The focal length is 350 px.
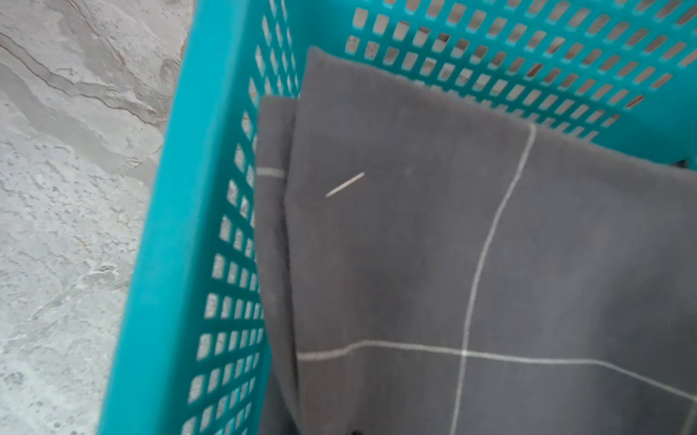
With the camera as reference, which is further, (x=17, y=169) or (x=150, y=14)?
(x=150, y=14)

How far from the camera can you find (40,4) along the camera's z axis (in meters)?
0.187

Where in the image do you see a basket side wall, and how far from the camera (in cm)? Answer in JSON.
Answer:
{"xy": [184, 252], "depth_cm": 7.9}

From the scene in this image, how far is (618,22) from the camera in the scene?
146mm

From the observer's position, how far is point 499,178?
0.106 m

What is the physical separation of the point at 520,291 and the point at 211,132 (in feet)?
0.311

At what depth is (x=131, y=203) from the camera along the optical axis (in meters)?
0.177

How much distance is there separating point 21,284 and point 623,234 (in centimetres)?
24.6

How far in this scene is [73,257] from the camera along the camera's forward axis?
16.5 cm

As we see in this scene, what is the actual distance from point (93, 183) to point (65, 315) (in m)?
0.063

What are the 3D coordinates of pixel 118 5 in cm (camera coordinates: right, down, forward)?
(-12.8, -10.9, 19.6)

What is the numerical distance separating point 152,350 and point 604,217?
0.432ft

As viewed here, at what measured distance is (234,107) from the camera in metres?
0.094

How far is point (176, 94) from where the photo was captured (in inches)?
3.46

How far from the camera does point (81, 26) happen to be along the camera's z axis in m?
0.189

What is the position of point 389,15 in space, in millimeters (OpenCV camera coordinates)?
(17, -78, 153)

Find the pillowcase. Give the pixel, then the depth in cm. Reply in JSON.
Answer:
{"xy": [515, 278], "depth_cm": 10.4}

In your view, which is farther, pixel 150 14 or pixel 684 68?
pixel 150 14

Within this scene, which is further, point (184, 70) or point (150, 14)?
point (150, 14)
